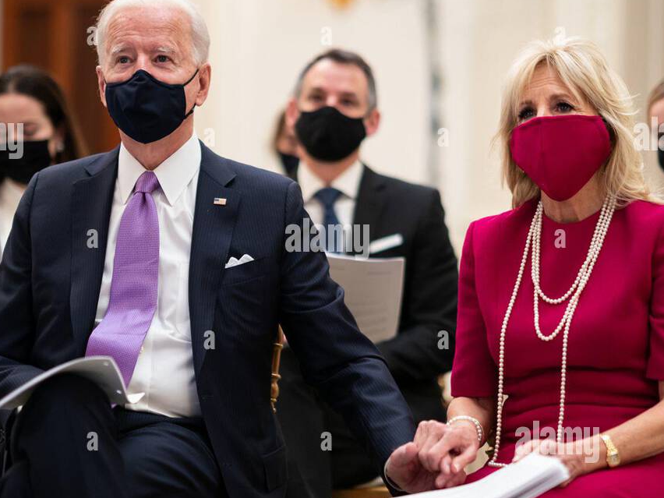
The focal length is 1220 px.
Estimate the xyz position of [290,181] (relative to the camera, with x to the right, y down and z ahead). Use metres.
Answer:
(-0.09, -0.14, 2.55)

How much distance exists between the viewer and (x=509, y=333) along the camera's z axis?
93.0 inches

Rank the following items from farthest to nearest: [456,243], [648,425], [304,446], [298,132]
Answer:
[456,243] > [298,132] > [304,446] > [648,425]

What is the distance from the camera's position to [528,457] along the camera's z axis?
2049 millimetres

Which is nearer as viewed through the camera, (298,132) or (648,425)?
(648,425)

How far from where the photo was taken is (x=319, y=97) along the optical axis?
3829mm

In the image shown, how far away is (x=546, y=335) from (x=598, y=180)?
0.34 metres

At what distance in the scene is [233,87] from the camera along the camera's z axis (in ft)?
25.1

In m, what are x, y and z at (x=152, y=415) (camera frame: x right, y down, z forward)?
(-0.35, 0.33, 2.40)

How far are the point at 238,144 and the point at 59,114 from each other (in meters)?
3.83

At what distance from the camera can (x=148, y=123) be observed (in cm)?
247

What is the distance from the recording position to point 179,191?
2527mm

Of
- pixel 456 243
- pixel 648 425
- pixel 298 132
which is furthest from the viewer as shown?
pixel 456 243

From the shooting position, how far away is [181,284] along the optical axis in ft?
8.02

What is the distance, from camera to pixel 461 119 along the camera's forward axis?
7228mm

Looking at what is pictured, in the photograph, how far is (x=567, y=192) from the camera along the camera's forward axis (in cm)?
234

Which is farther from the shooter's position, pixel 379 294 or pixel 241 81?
pixel 241 81

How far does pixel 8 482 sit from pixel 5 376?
0.97ft

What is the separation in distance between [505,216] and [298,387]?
0.97 metres

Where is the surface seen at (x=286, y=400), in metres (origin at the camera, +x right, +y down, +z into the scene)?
(-0.12, 0.40, 3.21)

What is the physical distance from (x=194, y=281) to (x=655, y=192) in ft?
3.16

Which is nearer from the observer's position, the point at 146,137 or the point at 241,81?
the point at 146,137

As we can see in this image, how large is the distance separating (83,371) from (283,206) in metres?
0.62
